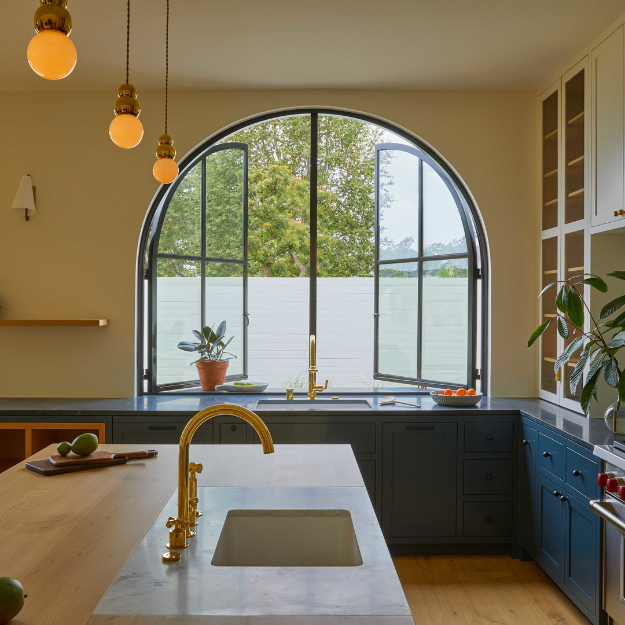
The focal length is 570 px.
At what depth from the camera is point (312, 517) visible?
159 centimetres

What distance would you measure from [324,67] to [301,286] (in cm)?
253

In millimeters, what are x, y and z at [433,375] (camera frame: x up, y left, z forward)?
(-435, -832, 3932)

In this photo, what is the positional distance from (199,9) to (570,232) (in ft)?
7.62

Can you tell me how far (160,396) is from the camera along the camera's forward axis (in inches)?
150

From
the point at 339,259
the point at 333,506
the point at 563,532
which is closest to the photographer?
the point at 333,506

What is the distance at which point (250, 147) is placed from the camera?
9.54 meters

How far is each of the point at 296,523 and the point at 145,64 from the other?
9.36ft

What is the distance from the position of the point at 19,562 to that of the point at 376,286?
10.3 feet

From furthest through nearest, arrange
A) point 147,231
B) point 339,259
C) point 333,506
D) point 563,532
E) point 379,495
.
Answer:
1. point 339,259
2. point 147,231
3. point 379,495
4. point 563,532
5. point 333,506

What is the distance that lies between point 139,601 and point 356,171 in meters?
8.99

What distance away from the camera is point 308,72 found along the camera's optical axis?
350 centimetres

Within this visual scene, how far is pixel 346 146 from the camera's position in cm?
959

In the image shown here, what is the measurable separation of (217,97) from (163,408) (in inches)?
80.9

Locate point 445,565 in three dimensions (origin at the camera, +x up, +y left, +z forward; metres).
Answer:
(-1.44, -0.76, 3.26)

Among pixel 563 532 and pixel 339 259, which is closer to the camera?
pixel 563 532

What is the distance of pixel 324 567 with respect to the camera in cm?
124

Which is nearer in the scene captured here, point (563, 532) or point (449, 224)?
point (563, 532)

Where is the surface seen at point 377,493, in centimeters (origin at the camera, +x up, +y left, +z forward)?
(-105, -37, 332)

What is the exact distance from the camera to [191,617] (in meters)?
1.04

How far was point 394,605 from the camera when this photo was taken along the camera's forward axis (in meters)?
1.09

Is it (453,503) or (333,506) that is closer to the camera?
(333,506)

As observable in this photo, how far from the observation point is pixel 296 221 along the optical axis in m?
9.23
